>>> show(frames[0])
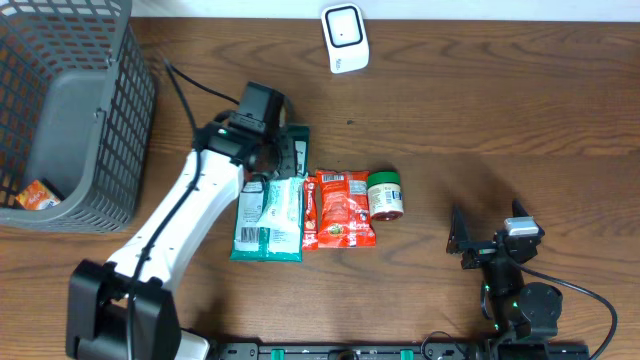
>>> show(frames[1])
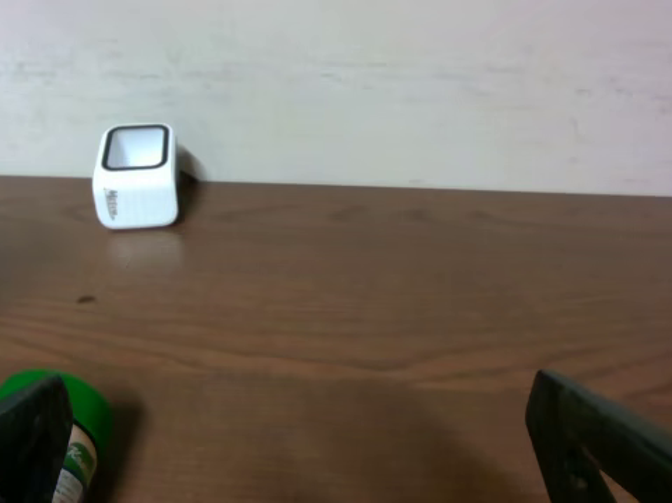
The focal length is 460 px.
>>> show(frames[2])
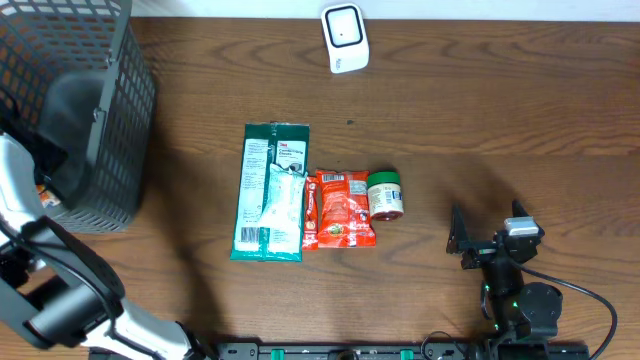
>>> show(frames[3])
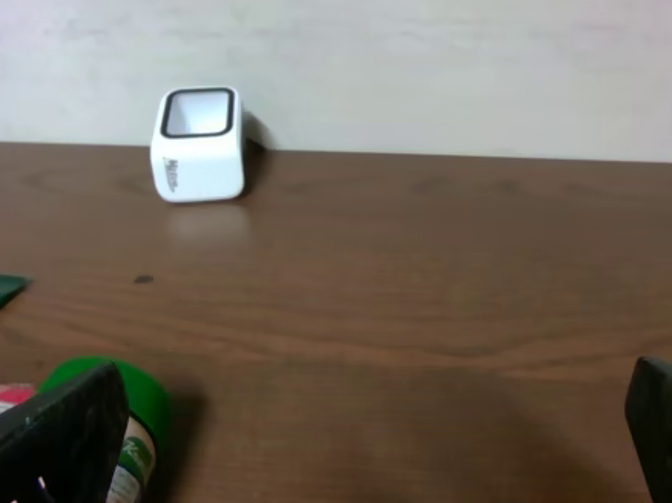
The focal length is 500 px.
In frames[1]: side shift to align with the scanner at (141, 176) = Left 6.5 in.
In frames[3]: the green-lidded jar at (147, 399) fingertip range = 7.3 in.
